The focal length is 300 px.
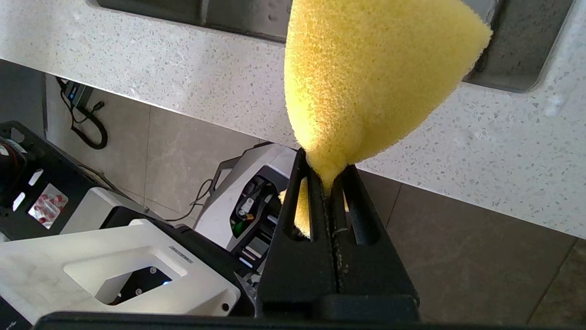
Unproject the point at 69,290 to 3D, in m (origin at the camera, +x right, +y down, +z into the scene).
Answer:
(-0.188, 0.107, 0.244)

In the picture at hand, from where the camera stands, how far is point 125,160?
64.39 inches

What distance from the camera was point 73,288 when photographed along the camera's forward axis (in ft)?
0.818

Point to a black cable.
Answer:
(87, 124)

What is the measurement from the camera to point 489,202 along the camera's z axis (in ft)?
0.886

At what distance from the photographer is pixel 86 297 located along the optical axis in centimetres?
24.9

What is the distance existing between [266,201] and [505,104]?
94.5 cm

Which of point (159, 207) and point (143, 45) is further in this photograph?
point (159, 207)

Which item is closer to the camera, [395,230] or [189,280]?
[189,280]

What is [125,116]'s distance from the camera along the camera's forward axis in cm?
157.4

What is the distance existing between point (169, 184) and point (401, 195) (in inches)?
45.81

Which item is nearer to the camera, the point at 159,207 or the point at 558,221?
the point at 558,221

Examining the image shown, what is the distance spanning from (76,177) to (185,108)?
270 mm

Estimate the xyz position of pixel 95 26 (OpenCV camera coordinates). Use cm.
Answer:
(-25.6, -17.7, 37.8)

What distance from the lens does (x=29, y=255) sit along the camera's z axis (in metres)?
0.252

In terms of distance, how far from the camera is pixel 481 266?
1102mm

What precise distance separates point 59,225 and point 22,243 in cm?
24.1

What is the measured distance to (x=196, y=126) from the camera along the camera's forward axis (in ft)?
4.776
